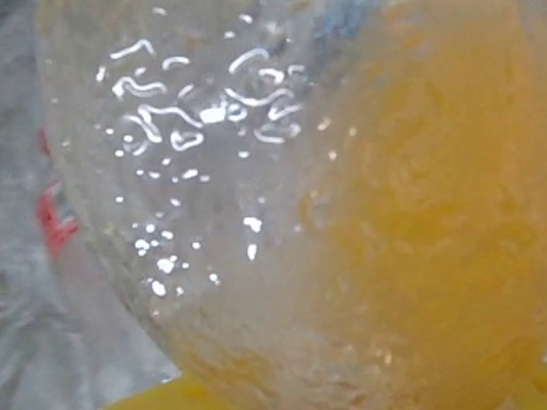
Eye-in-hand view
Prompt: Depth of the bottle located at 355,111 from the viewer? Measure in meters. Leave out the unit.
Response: 0.053

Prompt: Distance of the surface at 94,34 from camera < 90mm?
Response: yes

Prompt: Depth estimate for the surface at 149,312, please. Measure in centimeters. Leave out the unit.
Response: 6.5

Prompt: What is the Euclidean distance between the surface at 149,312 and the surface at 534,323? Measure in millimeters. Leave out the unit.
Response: 37

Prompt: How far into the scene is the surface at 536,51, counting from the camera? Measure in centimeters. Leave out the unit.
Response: 5.6

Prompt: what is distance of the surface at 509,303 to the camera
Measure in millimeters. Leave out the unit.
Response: 59

